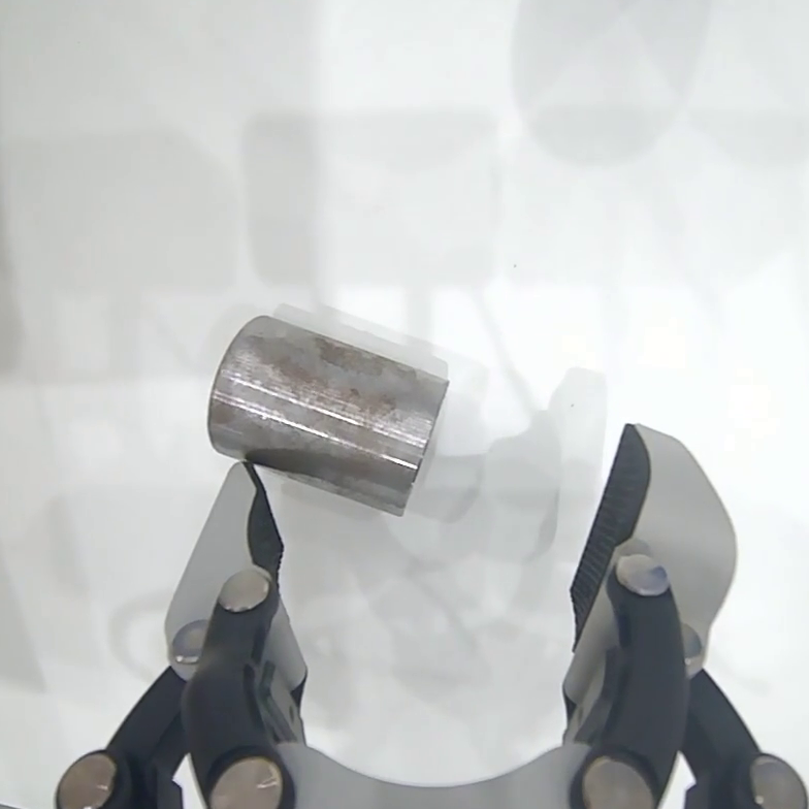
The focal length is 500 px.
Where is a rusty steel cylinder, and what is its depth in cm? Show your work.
Position in the image: (325, 418)
Edge pixels: (216, 374), (426, 448)
Size in pixels = sqrt((426 - 216)^2 + (448 - 374)^2) = 223 px
Physical size ≈ 5.2 cm
Distance from the camera = focal length * physical size / size in pixels = 500 * 5.2 / 223 = 11.7 cm
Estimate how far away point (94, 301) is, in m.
0.142
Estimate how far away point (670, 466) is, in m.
0.100
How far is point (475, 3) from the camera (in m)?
0.115
